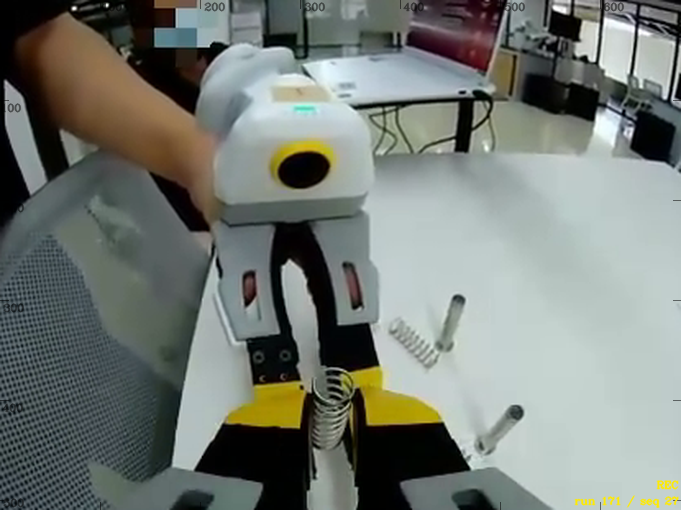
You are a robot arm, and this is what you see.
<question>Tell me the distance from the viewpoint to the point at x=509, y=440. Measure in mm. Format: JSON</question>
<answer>{"estimate_mm": 211}</answer>
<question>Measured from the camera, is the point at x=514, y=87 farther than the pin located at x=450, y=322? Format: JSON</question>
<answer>{"estimate": true}</answer>
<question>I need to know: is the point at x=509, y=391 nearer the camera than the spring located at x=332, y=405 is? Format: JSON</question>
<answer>{"estimate": false}</answer>
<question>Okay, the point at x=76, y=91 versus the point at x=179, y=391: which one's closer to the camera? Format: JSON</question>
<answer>{"estimate": "point at x=76, y=91"}</answer>
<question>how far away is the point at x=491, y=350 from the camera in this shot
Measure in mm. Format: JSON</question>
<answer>{"estimate_mm": 280}</answer>
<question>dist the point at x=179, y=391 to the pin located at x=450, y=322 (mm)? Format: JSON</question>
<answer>{"estimate_mm": 244}</answer>
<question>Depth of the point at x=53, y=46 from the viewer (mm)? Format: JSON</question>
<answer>{"estimate_mm": 179}</answer>
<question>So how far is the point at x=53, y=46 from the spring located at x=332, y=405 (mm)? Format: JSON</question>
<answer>{"estimate_mm": 340}</answer>
